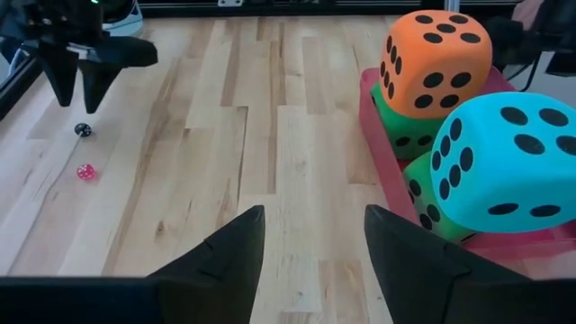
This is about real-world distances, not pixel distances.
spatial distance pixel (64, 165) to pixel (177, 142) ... 144 mm
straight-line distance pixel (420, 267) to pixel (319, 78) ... 442 mm
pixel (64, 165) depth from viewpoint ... 372 mm
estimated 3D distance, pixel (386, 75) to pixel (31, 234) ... 418 mm
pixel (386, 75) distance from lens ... 303 mm
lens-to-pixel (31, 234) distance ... 315 mm
